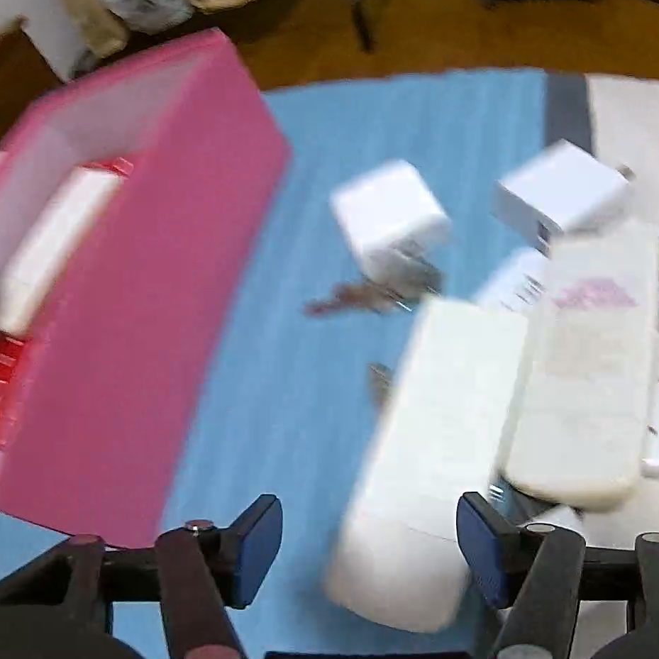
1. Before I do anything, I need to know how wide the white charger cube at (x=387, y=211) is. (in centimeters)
5.0 cm
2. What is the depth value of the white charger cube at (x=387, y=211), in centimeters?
25.8 cm
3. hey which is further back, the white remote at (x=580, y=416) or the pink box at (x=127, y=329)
the pink box
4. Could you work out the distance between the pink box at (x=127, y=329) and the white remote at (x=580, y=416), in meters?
0.194 m
